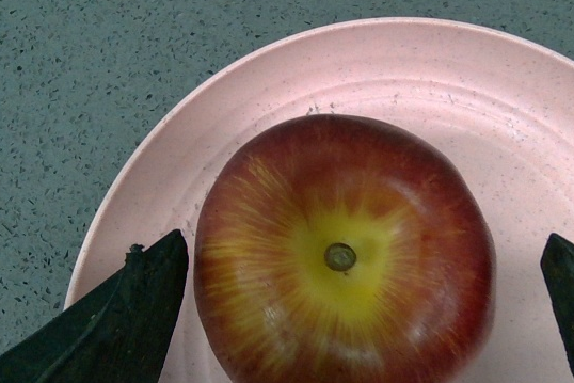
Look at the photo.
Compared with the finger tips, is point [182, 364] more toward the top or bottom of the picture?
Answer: Bottom.
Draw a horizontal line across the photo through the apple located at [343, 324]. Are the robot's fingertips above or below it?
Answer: Above.
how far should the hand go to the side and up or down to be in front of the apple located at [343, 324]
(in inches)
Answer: 0.2 inches left / 0.2 inches down.
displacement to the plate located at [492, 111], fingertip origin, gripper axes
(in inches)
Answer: 2.3 inches right / 0.1 inches up / 3.1 inches forward.
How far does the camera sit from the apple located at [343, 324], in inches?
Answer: 3.4 inches.
